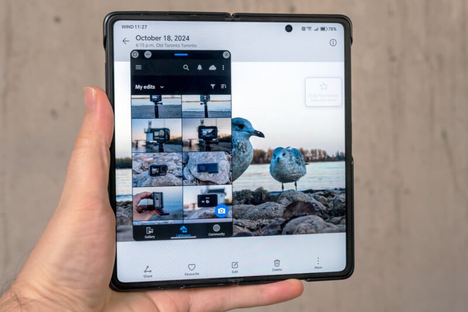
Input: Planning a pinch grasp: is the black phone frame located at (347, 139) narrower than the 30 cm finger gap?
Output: yes
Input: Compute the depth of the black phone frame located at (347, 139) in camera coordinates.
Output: Roughly 38.8 cm from the viewpoint.
